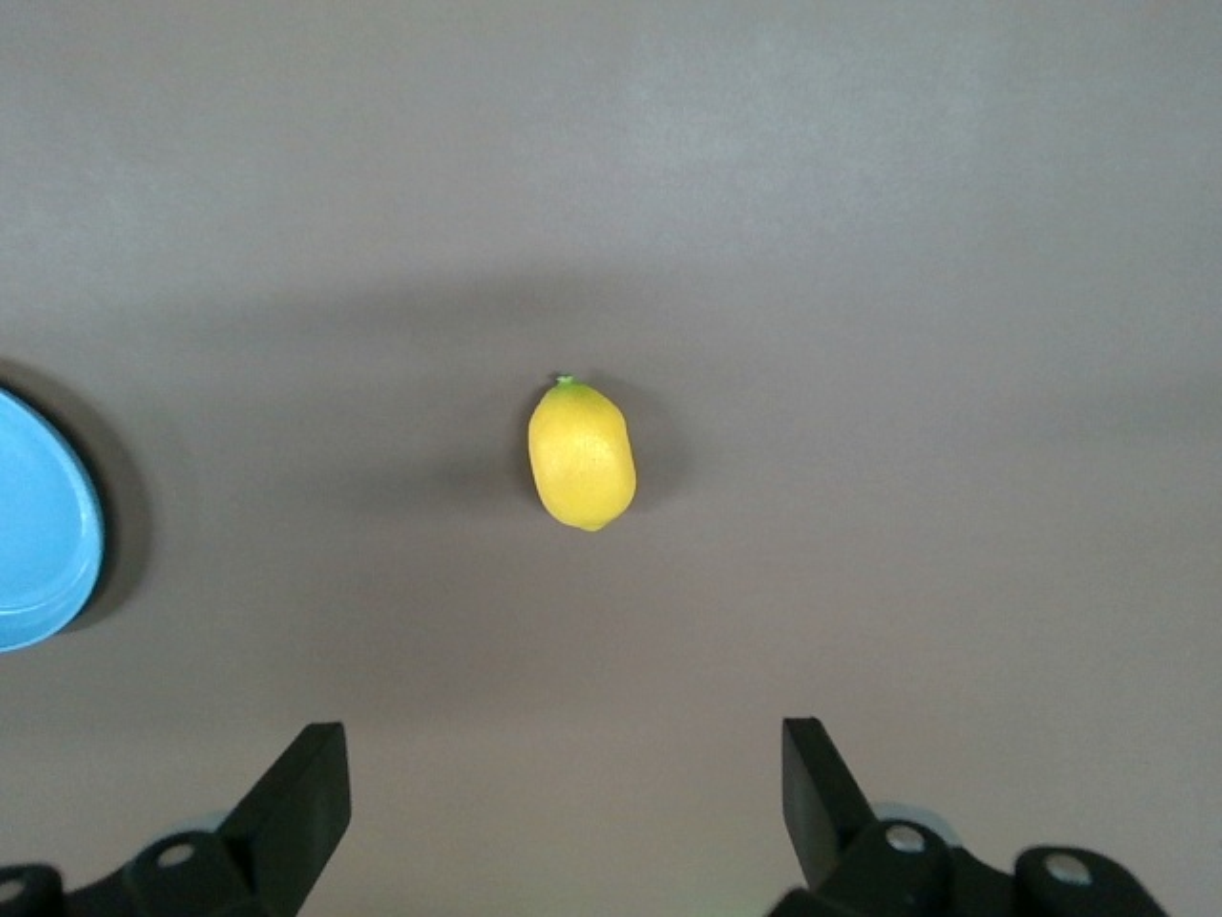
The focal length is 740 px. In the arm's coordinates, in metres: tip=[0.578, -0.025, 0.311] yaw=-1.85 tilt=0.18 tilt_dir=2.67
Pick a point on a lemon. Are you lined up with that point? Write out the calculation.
Lemon: at (583, 469)
Spot straight below the gripper: (607, 429)
Error right in the picture ≈ -0.014 m
Error up in the picture ≈ -0.021 m
Picture right, in the arm's axes = (cos(yaw), sin(yaw)) = (cos(-1.85), sin(-1.85)) = (-0.276, -0.961)
Picture up, in the arm's axes = (-sin(yaw), cos(yaw)) = (0.961, -0.276)
Move = error right × picture right + error up × picture up = -0.014 × (-0.276, -0.961) + (-0.021) × (0.961, -0.276) = (-0.016, 0.019) m
New position = tip + move = (0.578, -0.025) + (-0.016, 0.019) = (0.562, -0.006) m
Distance to move = √((-0.016)² + 0.019²) = 0.025 m
Lined up (within 0.02 m)? 0.025 ≥ 0.02, so no
